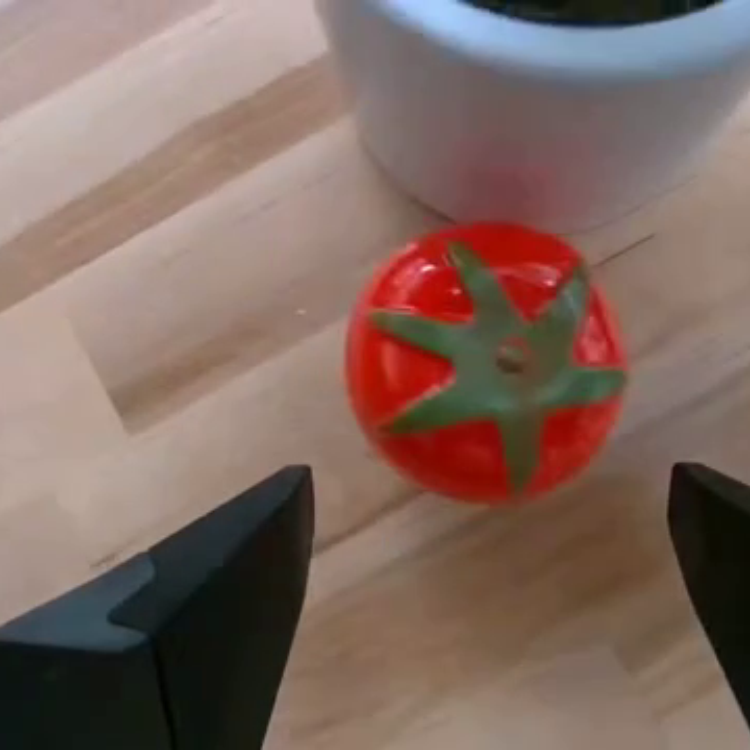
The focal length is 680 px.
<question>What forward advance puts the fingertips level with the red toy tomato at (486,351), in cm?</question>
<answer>1.3 centimeters</answer>
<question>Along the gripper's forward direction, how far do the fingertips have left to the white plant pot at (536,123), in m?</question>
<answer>0.017 meters</answer>
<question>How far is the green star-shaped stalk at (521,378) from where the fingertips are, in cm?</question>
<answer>1.9 centimeters</answer>
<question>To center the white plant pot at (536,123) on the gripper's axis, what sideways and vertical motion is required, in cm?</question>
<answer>0.5 centimeters right, 5.5 centimeters up</answer>
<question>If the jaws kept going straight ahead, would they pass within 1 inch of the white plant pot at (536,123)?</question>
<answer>no</answer>
